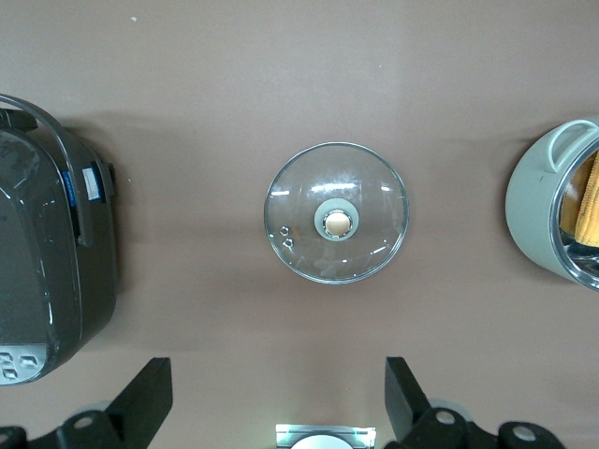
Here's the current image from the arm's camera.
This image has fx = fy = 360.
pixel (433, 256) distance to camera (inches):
24
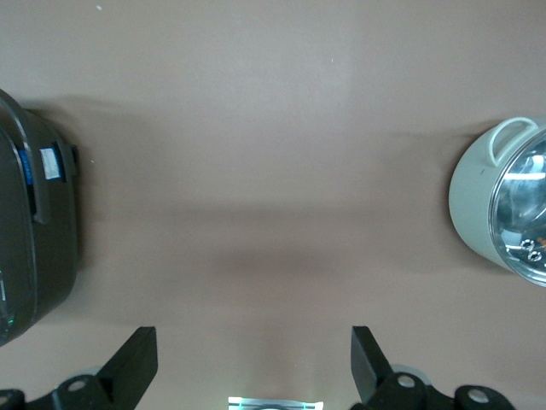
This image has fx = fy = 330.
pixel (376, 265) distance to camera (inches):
24
